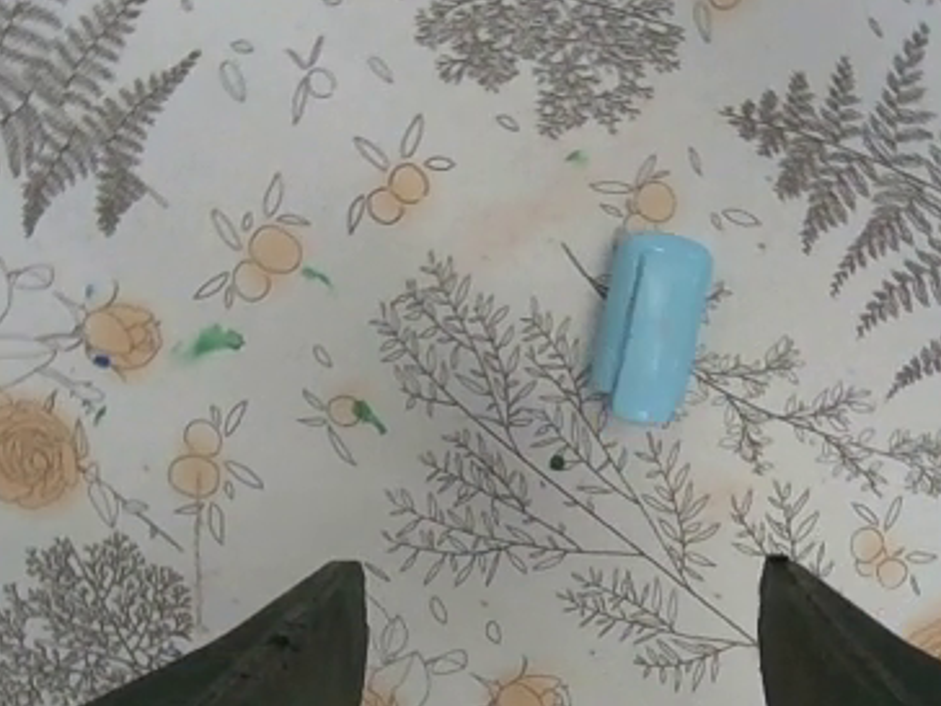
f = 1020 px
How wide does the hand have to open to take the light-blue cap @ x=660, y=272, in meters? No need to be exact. 0.02 meters
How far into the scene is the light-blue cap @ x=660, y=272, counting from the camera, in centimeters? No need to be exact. 24 centimeters
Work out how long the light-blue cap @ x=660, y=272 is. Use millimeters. 44 millimeters
